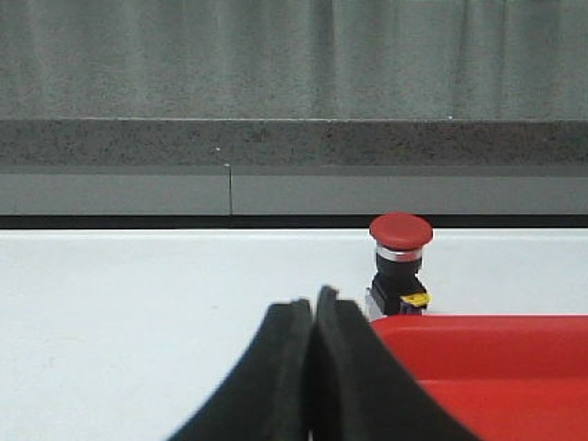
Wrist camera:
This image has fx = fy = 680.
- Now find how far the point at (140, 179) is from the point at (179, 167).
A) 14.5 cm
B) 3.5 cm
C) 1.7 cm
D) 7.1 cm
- B) 3.5 cm
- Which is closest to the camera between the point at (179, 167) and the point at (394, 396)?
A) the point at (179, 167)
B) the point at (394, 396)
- B) the point at (394, 396)
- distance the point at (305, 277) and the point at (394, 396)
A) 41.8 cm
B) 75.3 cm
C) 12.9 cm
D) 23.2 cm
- A) 41.8 cm
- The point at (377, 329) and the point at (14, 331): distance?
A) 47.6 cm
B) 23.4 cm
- B) 23.4 cm
